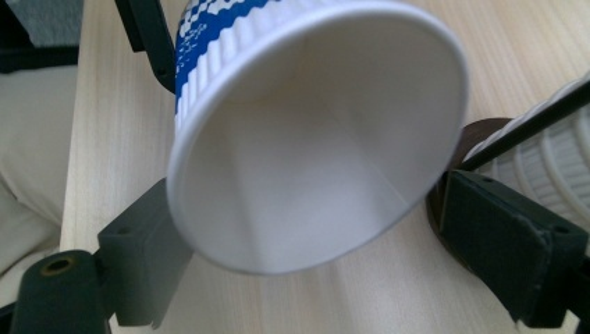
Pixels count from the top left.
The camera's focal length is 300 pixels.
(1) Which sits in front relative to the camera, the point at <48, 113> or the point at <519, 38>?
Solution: the point at <519, 38>
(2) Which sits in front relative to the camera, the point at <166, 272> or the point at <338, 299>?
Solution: the point at <166, 272>
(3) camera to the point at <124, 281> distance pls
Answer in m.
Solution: 0.063 m
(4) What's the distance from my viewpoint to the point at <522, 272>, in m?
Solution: 0.067 m
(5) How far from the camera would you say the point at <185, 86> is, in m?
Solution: 0.073 m
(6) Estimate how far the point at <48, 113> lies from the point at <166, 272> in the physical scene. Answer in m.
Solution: 0.290 m
